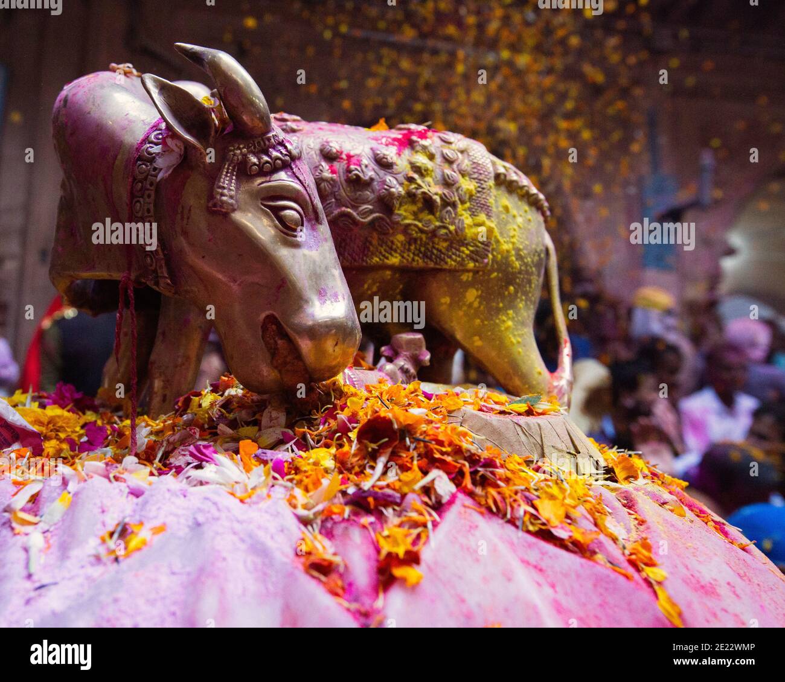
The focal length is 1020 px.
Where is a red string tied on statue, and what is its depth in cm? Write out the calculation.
Pixel: (118, 332)
Edge pixels: (124, 273), (133, 454)
Apparent size = sqrt((133 - 124)**2 + (454 - 273)**2) = 181 px
Real size ~ 13.0 cm
Depth = focal length * real size / apparent size = 1020 * 13.0 / 181 = 73.3 cm
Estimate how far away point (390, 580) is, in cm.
56.7
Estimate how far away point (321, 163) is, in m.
0.78
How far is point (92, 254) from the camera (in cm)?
78.9
